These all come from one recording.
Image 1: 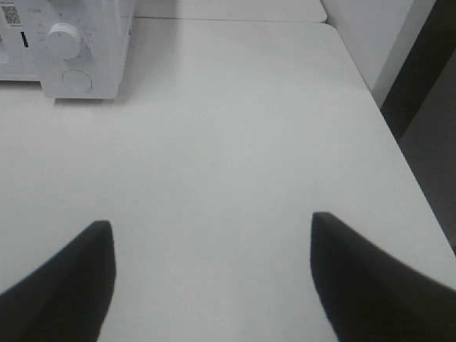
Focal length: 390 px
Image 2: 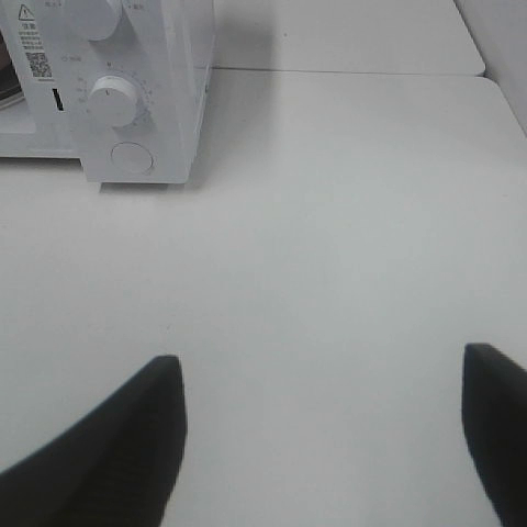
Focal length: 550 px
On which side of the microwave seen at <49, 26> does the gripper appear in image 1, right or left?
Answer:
Right.
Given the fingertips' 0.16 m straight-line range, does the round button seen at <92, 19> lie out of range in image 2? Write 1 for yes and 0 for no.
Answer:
1
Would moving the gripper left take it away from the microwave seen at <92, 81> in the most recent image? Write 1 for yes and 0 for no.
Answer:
0
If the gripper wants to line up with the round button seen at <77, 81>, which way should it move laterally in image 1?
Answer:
Left.
